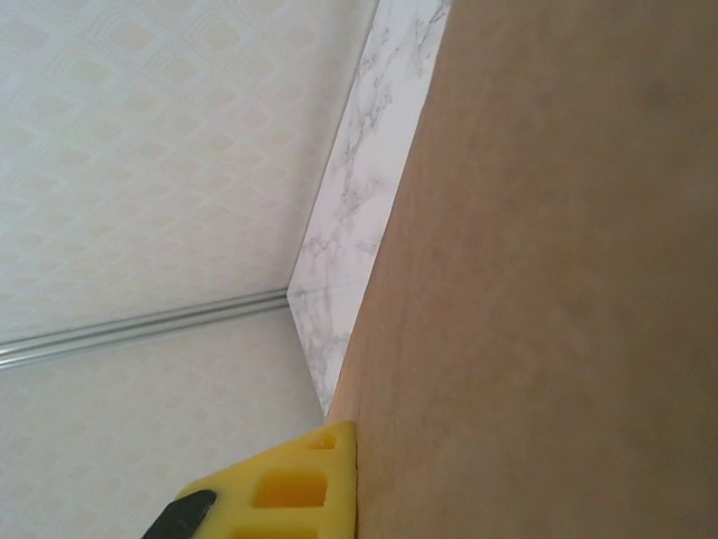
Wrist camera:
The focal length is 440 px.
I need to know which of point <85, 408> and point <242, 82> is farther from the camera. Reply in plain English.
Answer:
Looking at point <85, 408> and point <242, 82>, the one further back is point <85, 408>.
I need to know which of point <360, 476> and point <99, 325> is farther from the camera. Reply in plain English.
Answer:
Looking at point <360, 476> and point <99, 325>, the one further back is point <99, 325>.
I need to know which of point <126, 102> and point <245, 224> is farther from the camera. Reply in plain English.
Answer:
Looking at point <126, 102> and point <245, 224>, the one further back is point <245, 224>.
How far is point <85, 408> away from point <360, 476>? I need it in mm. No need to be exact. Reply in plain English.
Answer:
The direct distance between point <85, 408> and point <360, 476> works out to 800 mm.
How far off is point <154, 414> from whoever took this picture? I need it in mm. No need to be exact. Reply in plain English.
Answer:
The photo places point <154, 414> at a depth of 736 mm.
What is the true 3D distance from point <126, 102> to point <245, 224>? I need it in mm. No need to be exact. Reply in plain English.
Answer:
In the real scene, point <126, 102> and point <245, 224> are separated by 262 mm, point to point.
